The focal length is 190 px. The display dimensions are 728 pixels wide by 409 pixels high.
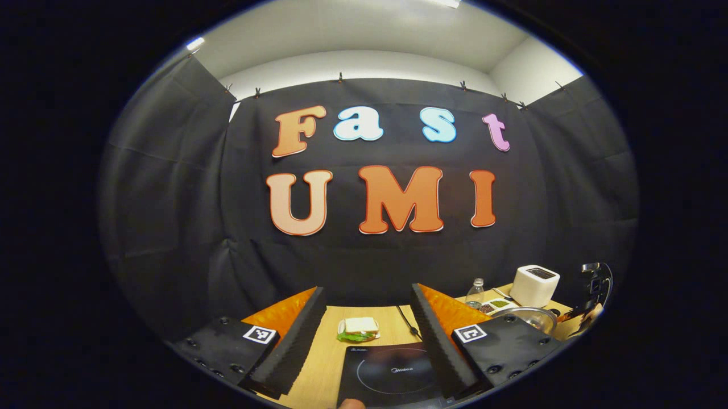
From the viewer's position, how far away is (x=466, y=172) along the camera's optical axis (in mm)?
720

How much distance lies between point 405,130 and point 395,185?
31.2 cm

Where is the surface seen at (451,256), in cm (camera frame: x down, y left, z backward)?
(25.2, -38.8, -70.2)

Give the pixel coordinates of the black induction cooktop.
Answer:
(392, 372)

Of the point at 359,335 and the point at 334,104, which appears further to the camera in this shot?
the point at 334,104

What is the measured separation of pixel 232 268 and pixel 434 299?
87.2cm

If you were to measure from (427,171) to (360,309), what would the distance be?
28.27 inches

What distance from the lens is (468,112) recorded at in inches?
30.53

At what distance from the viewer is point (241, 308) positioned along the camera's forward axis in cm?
58.9

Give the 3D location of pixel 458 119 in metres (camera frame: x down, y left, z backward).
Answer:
(-0.519, -0.503, -0.768)

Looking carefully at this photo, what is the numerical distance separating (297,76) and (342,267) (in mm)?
2259

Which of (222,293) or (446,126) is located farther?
(446,126)

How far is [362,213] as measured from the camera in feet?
2.358

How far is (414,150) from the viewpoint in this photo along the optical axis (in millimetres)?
745

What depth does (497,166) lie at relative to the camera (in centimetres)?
71.8

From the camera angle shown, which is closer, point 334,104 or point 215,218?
point 215,218

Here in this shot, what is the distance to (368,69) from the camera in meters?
1.487

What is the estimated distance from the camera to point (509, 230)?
69.7cm
